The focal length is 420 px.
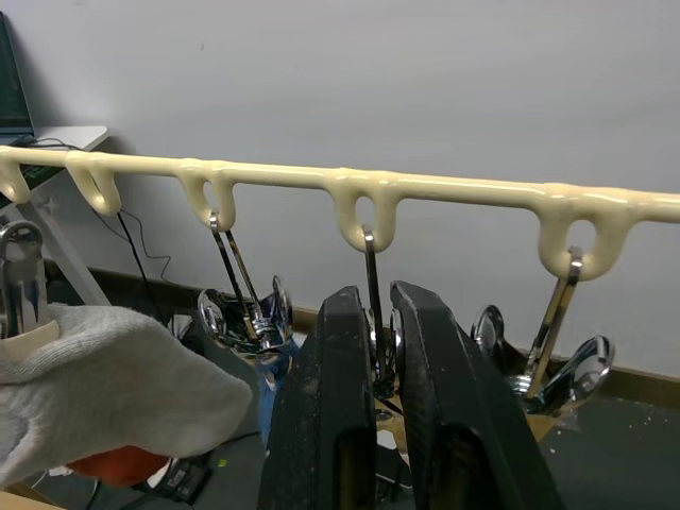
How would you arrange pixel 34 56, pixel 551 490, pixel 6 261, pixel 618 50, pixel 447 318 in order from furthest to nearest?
pixel 34 56 → pixel 618 50 → pixel 6 261 → pixel 447 318 → pixel 551 490

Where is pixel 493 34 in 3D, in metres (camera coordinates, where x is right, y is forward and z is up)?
(0.229, 0.632, 0.328)

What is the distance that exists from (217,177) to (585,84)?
2.256ft

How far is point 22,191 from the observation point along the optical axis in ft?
0.603

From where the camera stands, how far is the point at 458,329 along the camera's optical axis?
79 mm

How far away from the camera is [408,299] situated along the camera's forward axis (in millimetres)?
92

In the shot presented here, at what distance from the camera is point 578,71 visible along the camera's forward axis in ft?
2.061

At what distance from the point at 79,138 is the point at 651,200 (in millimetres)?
1097

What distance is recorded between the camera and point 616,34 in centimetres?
58.8

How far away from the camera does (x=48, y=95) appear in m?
0.964

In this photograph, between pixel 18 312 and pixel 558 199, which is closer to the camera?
pixel 558 199

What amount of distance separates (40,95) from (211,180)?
3.673 ft

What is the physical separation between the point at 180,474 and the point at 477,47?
42.11 inches

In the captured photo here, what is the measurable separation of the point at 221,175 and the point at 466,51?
0.640m

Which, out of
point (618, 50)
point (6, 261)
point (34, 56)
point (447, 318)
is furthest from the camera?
point (34, 56)

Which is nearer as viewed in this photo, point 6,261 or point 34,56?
point 6,261

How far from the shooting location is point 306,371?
7.0 centimetres

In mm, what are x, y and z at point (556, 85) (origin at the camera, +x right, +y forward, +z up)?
(334, 649, 257)

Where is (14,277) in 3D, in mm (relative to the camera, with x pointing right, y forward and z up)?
(-123, 154, -10)

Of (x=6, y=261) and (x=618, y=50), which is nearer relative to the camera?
(x=6, y=261)

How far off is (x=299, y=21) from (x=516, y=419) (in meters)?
0.774

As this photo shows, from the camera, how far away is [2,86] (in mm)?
914

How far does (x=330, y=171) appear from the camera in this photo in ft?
0.385
